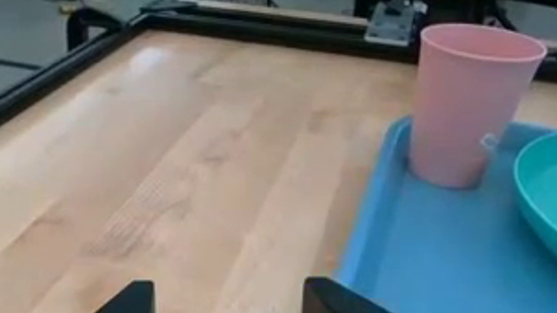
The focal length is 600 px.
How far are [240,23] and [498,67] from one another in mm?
445

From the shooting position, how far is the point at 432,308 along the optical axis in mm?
369

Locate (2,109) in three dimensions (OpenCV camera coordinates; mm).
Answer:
(-258, -45, 528)

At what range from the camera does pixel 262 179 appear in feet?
1.597

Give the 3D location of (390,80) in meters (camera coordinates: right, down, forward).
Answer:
(0.122, -0.086, 0.720)

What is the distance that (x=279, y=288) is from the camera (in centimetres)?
36.9

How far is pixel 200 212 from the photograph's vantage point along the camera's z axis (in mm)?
435

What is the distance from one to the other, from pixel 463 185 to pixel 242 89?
0.259 metres

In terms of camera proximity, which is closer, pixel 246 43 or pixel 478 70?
pixel 478 70

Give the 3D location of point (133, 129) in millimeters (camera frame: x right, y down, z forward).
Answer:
(-135, -25, 542)

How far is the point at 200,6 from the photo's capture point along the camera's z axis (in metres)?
0.881

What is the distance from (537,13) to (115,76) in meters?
0.814

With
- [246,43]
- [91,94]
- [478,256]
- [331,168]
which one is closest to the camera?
[478,256]

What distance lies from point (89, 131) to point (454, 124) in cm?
30.4

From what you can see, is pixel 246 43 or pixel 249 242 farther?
pixel 246 43

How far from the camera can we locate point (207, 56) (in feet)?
2.440

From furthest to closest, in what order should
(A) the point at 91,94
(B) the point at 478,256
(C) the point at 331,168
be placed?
(A) the point at 91,94
(C) the point at 331,168
(B) the point at 478,256

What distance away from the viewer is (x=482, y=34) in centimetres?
51.0

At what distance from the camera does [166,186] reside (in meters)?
0.461

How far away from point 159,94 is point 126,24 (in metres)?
0.205

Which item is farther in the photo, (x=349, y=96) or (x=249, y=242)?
(x=349, y=96)

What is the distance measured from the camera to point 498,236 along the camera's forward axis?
44.5 centimetres

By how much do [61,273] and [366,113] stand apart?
1.209 ft
